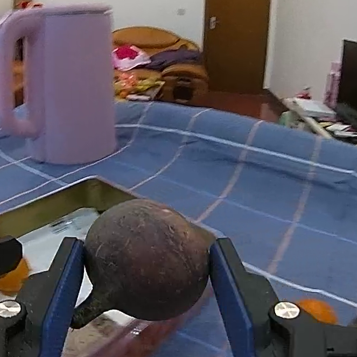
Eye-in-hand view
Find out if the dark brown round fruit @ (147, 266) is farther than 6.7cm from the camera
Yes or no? Yes.
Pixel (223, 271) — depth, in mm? Approximately 100mm.
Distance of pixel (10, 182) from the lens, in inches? Approximately 14in.
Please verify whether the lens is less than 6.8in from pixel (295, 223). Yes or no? No.
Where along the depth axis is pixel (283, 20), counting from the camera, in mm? Approximately 3618mm.
